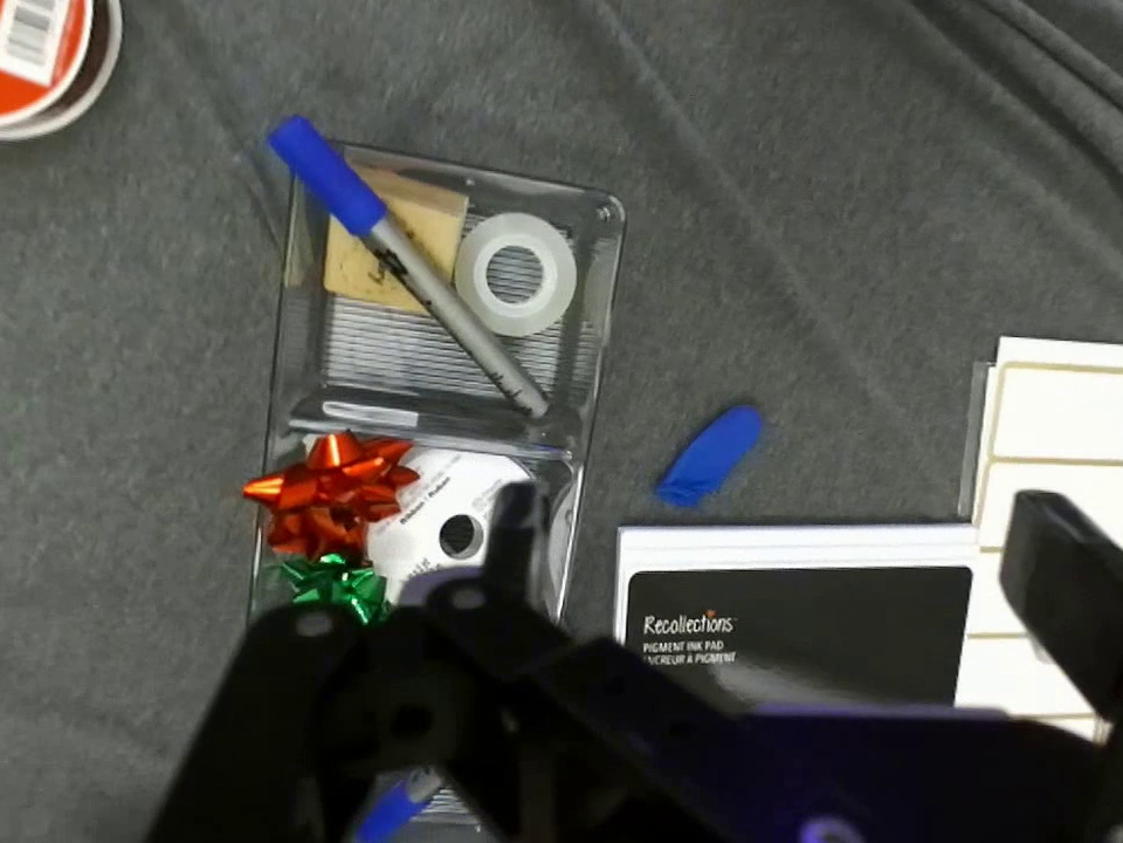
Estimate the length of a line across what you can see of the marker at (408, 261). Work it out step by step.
Actual size ≈ 16.2 cm
Edges: (281, 125), (546, 408)
Size in pixels = √((546 − 281)² + (408 − 125)²) = 388 px
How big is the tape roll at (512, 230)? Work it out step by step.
Actual size ≈ 5.3 cm
Edges: (473, 230), (560, 316)
Size in pixels = √((560 − 473)² + (316 − 230)²) = 122 px
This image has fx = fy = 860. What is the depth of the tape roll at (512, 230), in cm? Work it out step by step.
Depth = focal length × actual size ÷ size in pixels = 860 × 5.3 ÷ 122 = 37.4 cm
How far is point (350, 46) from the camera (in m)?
0.36
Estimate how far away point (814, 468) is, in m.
0.44
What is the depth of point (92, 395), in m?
0.37
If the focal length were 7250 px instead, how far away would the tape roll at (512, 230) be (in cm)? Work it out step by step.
Depth = focal length × actual size ÷ size in pixels = 7250 × 5.3 ÷ 122 = 315.0 cm
